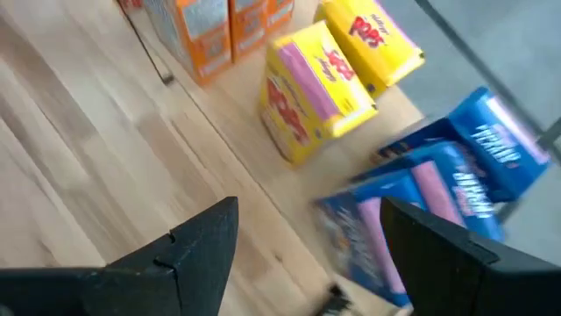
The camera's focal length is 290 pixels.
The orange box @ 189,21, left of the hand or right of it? Going by the photo, left.
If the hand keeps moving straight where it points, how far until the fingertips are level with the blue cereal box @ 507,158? 7.8 cm more.
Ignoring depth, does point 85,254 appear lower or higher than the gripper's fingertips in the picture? In the picture, point 85,254 appears lower than the gripper's fingertips.
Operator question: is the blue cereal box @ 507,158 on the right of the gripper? yes
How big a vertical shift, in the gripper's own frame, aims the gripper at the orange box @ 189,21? Just 7.6 cm up.
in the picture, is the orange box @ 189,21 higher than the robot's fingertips Yes.
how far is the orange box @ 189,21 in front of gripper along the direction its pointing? Roughly 12.4 cm.
